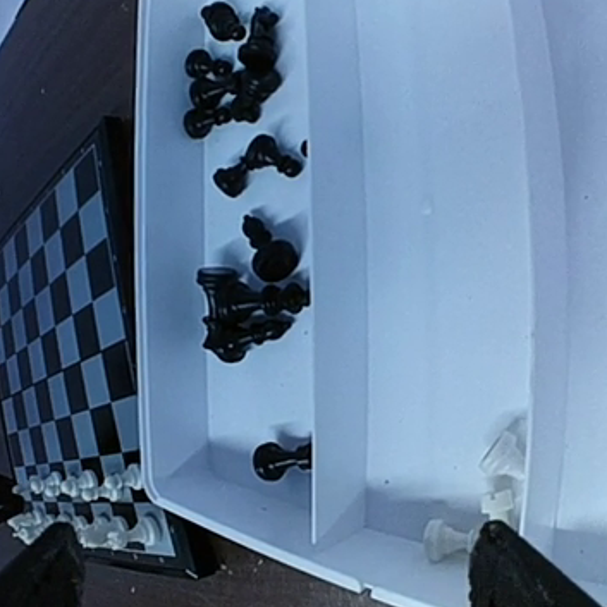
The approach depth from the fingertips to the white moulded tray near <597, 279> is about 8.0 centimeters.
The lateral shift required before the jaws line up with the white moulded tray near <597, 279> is 9.9 centimeters to the right.
